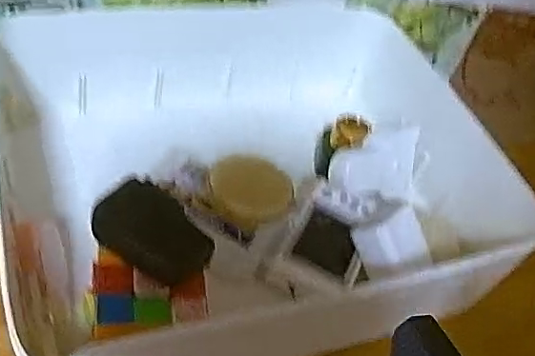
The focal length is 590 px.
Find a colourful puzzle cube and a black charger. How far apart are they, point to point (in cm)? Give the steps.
Colourful puzzle cube: at (149, 308), depth ~ 27.7 cm
Black charger: at (154, 231), depth ~ 28.3 cm
Difference across the image ~ 3.7 cm
Depth difference = 28.3 - 27.7 = 0.6 cm
Total distance = sqrt(difference across the image**2 + depth difference**2) = sqrt(3.7**2 + 0.6**2) = 3.7 cm
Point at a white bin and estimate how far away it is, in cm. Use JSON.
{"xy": [492, 265], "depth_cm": 30.5}
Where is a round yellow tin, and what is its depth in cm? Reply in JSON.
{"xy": [251, 188], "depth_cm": 35.3}
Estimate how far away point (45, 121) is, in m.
0.435
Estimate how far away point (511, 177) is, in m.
0.342
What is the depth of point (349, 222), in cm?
37.8
